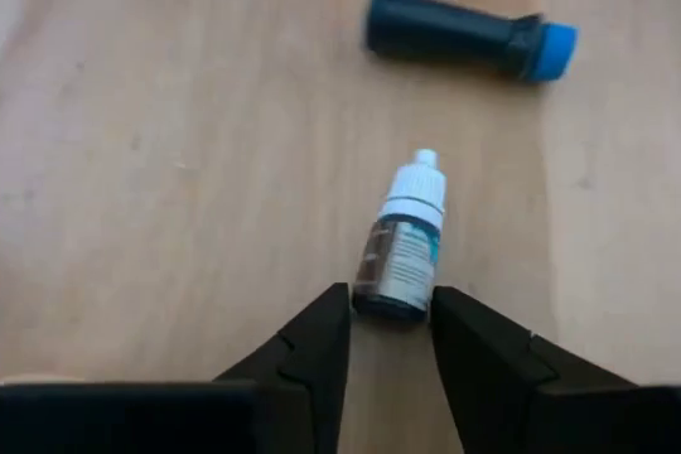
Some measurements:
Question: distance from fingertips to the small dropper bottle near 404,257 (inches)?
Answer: 0.6

